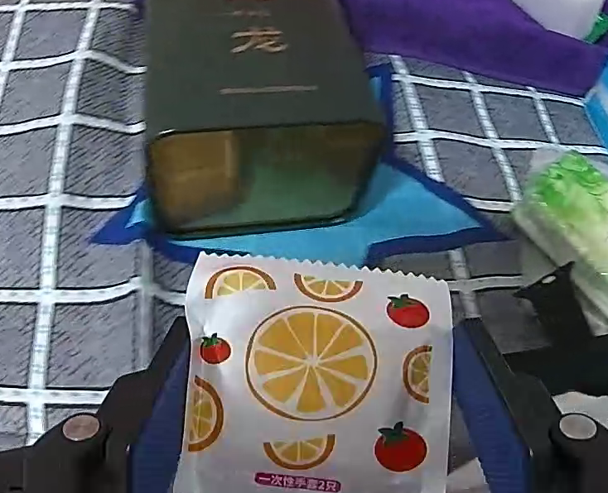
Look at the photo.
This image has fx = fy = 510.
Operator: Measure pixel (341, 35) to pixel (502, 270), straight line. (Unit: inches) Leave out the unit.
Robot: 4.6
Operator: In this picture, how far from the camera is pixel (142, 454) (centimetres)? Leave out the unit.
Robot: 7.7
